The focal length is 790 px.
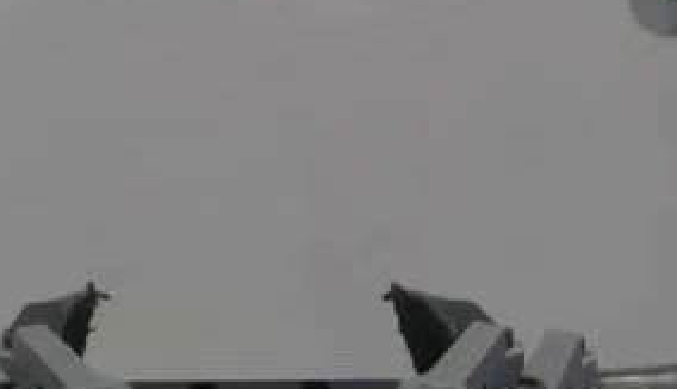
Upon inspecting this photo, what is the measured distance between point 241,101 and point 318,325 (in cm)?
19.2

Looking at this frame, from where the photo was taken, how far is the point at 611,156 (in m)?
0.749

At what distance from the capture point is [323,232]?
659 millimetres

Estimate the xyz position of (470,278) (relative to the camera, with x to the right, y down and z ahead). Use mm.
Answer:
(108, 69, 703)

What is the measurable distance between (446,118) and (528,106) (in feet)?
0.255

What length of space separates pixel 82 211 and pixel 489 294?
35.1cm

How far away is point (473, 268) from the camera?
0.704 meters

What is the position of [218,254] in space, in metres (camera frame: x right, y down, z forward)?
(-0.098, 0.047, 0.629)

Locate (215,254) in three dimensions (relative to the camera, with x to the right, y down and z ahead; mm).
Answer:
(-100, 47, 628)

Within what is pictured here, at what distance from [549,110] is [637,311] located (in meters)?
0.191

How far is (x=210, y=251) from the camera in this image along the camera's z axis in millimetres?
626

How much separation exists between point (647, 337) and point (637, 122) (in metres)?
0.189

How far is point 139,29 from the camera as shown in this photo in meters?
0.606

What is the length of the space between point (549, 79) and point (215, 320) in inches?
14.22

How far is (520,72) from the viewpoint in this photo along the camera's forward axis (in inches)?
28.29

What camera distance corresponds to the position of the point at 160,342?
613 millimetres

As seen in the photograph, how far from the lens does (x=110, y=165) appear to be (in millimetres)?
599

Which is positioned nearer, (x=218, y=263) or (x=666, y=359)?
(x=218, y=263)

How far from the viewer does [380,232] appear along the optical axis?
0.676 m
